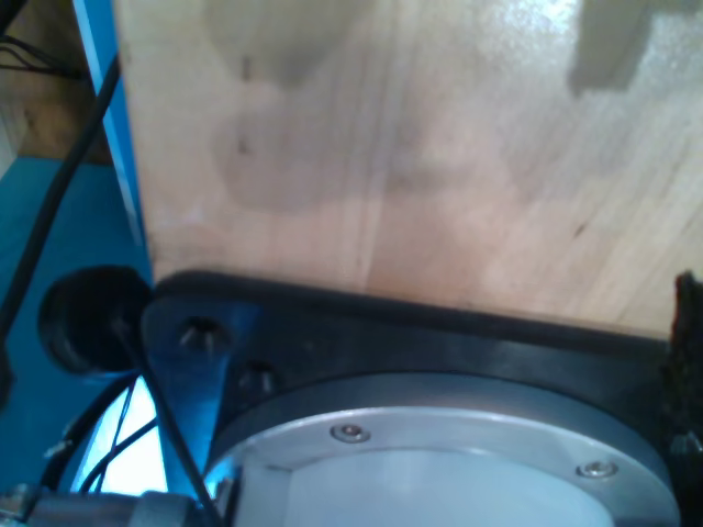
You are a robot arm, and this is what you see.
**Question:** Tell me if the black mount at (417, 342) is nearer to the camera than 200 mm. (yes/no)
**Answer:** yes

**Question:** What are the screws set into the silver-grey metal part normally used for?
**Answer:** They are normally used to fasten parts together.

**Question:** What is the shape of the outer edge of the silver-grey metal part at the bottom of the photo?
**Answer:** Curved, like part of a circle.

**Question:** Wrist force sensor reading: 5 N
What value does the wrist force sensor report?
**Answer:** 5 N.

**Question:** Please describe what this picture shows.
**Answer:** The picture shows a close view of a pale wooden surface beside a black plate carrying a silver-grey ring with screws, with dark cables and a blue area on the left.

